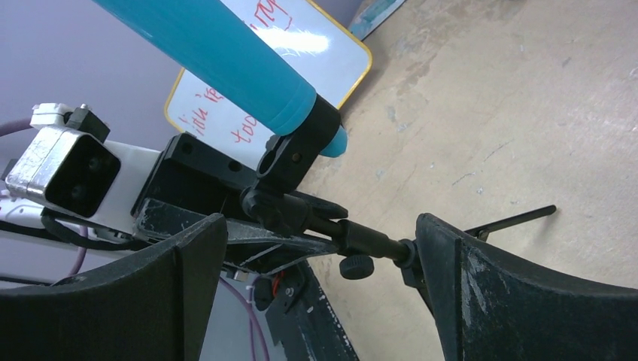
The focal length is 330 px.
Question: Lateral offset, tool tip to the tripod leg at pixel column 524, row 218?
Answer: Right by 17.2cm.

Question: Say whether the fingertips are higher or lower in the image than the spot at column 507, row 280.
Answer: Higher.

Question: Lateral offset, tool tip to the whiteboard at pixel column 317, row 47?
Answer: Left by 1.0cm.

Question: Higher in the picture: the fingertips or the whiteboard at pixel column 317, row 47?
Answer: The whiteboard at pixel column 317, row 47.

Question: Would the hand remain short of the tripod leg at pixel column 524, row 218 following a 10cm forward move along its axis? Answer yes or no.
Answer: No.

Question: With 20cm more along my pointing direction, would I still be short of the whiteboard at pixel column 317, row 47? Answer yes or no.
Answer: Yes.

